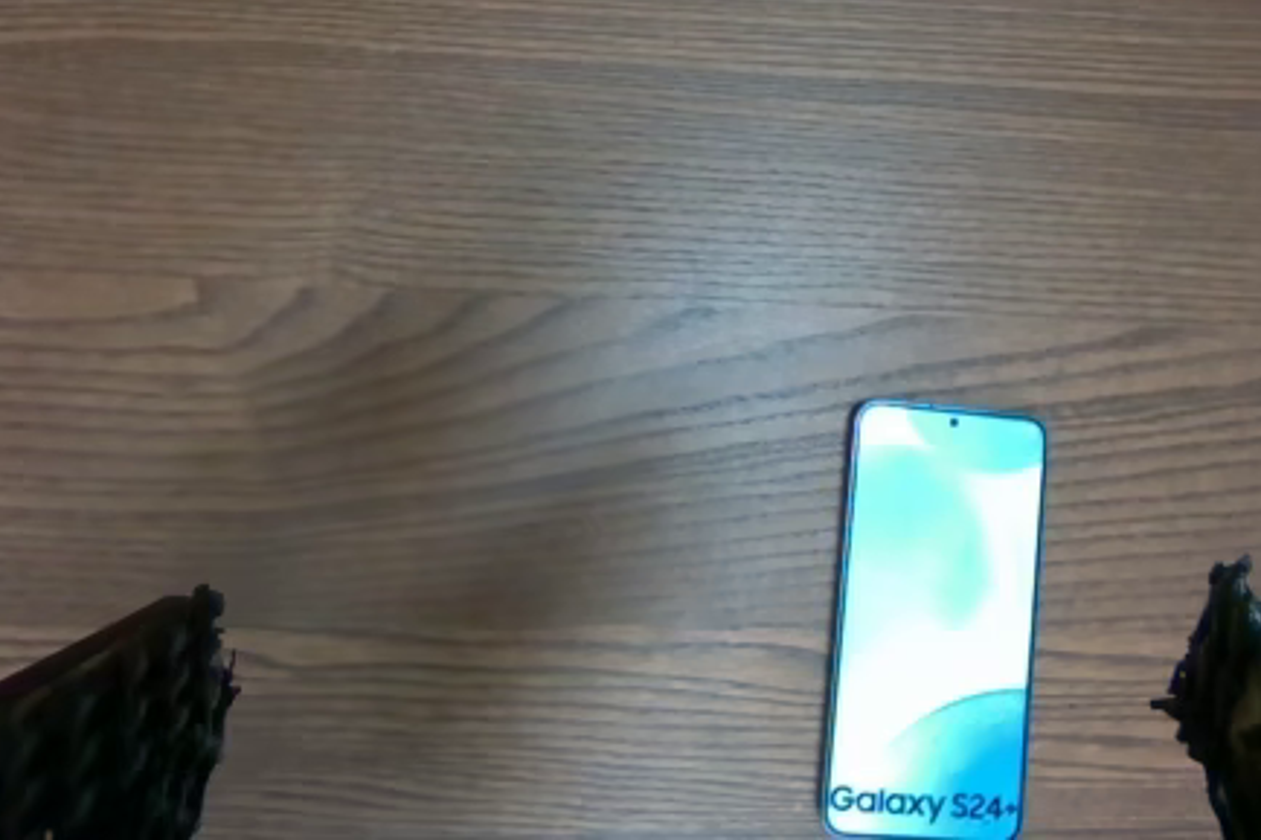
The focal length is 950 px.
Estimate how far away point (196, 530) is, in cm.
33.0
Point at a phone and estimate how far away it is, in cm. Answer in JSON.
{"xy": [942, 524], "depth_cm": 35.0}
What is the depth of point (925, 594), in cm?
34.8
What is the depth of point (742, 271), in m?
0.359
